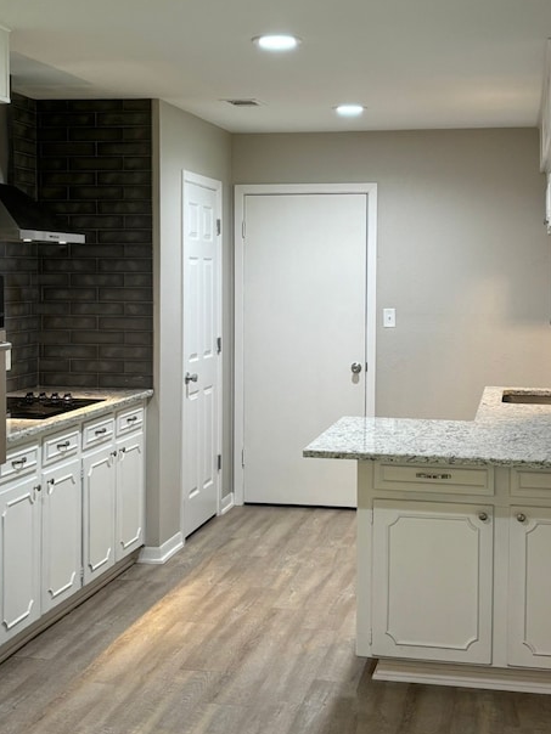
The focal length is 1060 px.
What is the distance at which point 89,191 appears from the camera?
18.1ft

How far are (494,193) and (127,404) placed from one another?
2.72 meters

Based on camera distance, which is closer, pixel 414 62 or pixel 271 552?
pixel 414 62

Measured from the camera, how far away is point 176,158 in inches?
224

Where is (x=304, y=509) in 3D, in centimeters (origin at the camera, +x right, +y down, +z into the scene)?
(19, 92, 688)

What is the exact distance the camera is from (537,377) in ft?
21.4

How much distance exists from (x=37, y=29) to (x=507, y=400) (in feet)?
10.7

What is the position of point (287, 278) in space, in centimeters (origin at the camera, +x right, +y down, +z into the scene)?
(8, -57, 683)

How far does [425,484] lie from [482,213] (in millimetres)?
3093

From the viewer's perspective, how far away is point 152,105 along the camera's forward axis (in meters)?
5.38

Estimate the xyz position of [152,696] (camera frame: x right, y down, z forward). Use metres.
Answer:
(-0.44, 1.18, 3.85)

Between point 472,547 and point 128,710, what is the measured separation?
133 cm

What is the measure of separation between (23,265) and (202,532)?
6.26ft

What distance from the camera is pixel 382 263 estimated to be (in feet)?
21.9

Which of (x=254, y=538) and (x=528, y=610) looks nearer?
(x=528, y=610)

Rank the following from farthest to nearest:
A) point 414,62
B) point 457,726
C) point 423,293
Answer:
1. point 423,293
2. point 414,62
3. point 457,726

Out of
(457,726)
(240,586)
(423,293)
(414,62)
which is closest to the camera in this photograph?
(457,726)

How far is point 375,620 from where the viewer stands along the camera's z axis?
3.89 metres

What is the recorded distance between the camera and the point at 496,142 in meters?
6.44

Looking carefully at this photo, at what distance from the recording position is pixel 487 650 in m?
3.82

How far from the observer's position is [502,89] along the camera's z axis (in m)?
4.98

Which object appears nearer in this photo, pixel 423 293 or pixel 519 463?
pixel 519 463

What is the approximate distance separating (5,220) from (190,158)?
1.64 m
